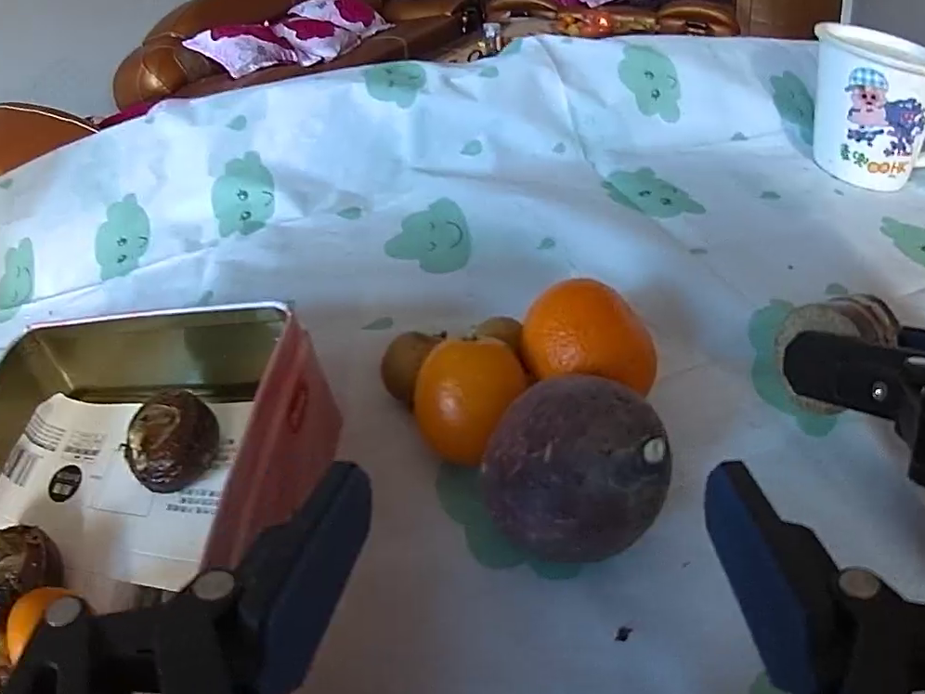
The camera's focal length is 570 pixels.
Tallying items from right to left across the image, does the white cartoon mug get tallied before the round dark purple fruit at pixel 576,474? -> Yes
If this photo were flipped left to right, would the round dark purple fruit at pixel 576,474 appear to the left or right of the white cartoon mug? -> Right
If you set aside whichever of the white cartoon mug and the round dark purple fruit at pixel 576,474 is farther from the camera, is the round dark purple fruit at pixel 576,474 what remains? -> Yes
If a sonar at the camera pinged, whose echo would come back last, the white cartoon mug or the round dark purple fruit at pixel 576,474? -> The white cartoon mug
